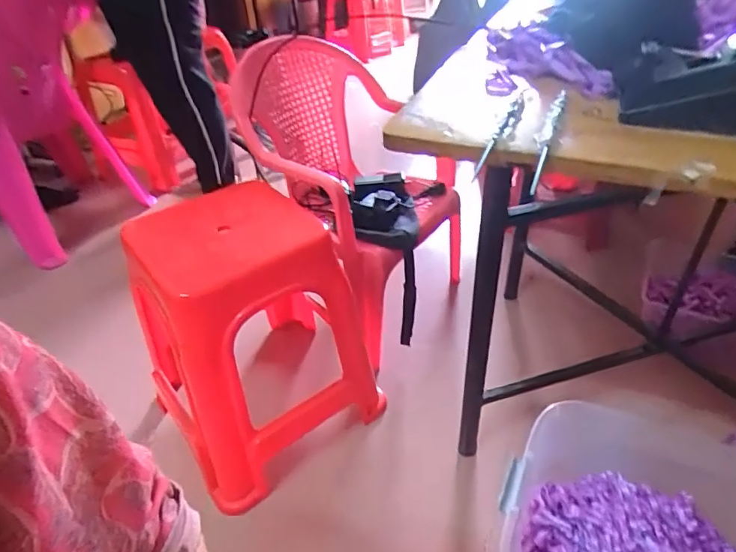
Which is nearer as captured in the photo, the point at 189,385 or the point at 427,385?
the point at 189,385

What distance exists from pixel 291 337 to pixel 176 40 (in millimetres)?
936

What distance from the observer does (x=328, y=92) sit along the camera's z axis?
1.194 metres

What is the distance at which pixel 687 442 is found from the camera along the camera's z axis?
97.9 cm

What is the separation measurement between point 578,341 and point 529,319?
14.1cm

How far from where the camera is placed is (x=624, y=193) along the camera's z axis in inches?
26.72

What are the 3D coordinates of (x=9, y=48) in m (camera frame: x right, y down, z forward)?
(-0.936, -0.596, 1.328)

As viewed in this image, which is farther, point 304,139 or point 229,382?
point 304,139

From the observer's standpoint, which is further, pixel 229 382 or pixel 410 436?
pixel 410 436

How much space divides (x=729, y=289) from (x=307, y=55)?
1157 mm

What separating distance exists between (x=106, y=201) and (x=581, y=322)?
171.9 cm

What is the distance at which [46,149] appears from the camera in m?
1.890

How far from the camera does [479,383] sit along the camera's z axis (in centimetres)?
90.5

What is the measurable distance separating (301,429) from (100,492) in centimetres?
68.4

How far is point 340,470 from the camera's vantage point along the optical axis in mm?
1017

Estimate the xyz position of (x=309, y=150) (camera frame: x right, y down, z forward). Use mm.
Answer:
(-145, -316, 1234)

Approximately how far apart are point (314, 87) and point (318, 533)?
38.34 inches

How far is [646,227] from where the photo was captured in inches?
52.86

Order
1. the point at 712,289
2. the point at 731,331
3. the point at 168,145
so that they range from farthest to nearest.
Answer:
1. the point at 168,145
2. the point at 712,289
3. the point at 731,331

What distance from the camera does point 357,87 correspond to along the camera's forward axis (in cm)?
204.4

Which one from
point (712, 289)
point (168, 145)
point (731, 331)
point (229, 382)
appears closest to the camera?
point (229, 382)

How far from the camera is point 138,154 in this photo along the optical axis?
6.001ft

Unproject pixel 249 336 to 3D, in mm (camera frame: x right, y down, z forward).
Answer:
(-283, 145, 1185)
